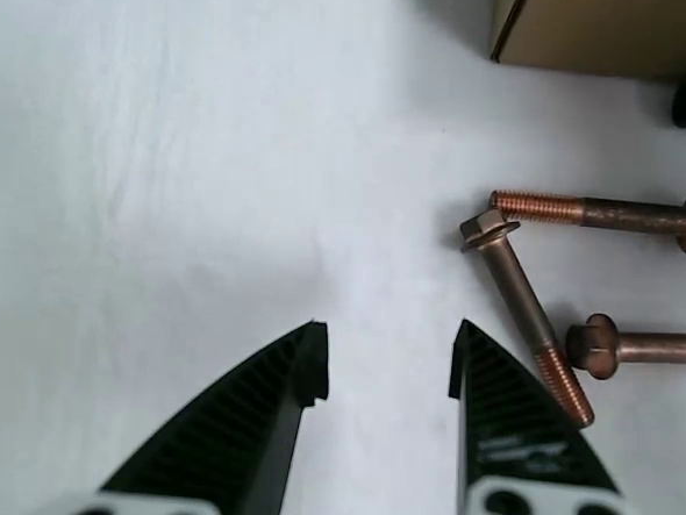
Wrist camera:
depth reading for pixel [285, 24] = 20.0 cm
distance from camera to pixel [338, 273] = 18.1 cm
pixel [467, 399] ↔ pixel [6, 344] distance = 16.0 cm
pixel [31, 223] vs pixel [467, 399] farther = Pixel [31, 223]
